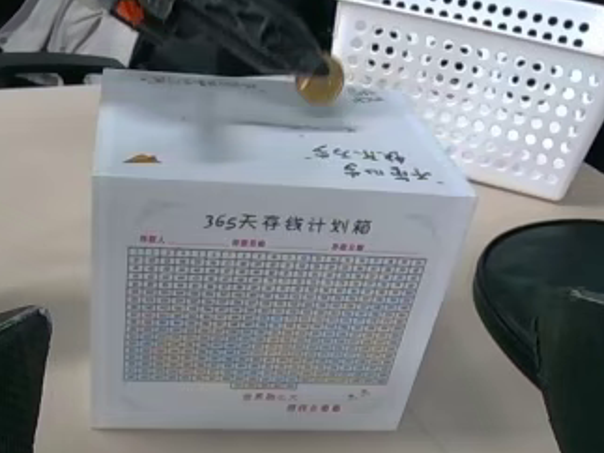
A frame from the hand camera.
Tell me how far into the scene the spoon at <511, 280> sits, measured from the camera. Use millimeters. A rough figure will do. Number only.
spoon not found
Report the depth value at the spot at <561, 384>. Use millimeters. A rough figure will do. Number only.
96
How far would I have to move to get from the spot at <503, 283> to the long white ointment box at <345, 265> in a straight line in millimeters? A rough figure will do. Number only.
no long white ointment box in view
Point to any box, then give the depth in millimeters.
<270, 287>, 326 mm
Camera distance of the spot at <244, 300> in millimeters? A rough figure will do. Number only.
327
